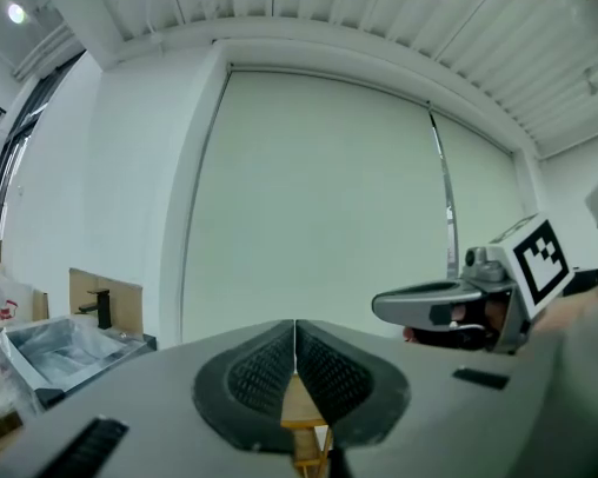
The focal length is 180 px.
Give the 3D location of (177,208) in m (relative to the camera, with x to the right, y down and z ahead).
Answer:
(-0.586, -0.140, 0.742)

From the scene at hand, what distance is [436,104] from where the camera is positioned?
118.1 cm

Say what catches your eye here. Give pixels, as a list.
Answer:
- rack [305,417]

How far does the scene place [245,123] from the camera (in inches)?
38.32

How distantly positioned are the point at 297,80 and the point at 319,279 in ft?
4.70

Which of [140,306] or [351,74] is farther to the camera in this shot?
[351,74]

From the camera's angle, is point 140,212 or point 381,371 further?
point 140,212

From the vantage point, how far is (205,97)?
31.70 inches

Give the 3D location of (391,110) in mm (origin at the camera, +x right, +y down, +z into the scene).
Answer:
(760, -1032, 1149)

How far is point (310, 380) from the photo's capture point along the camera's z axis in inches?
3.56

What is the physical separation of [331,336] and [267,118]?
125.2 cm

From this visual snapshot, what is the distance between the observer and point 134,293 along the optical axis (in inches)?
23.78

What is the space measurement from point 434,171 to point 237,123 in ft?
4.86

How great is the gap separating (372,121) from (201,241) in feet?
4.55

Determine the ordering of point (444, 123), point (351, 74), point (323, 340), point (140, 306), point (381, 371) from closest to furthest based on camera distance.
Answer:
1. point (381, 371)
2. point (323, 340)
3. point (140, 306)
4. point (351, 74)
5. point (444, 123)

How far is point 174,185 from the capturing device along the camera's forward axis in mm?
705

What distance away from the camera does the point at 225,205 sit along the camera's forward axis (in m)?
0.90

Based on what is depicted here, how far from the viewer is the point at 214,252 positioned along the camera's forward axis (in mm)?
857
